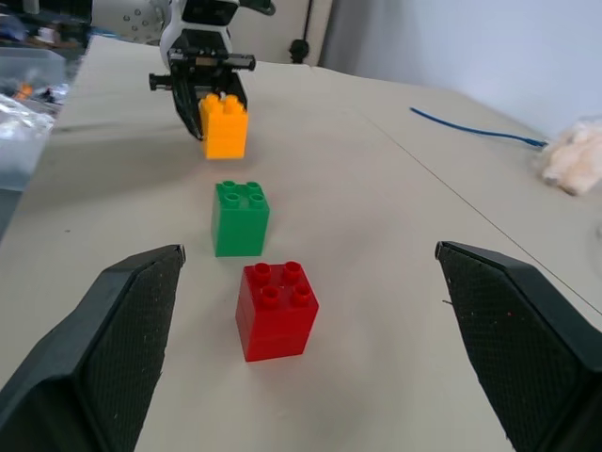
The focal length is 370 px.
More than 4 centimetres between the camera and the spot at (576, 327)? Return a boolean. True
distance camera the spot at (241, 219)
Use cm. 23.7 centimetres.
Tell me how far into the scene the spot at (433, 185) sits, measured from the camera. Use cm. 41.5 centimetres.
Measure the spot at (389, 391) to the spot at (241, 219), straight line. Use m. 0.130 metres.
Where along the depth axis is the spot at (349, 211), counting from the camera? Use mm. 330 millimetres.
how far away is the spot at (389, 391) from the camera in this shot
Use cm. 19.1 centimetres.
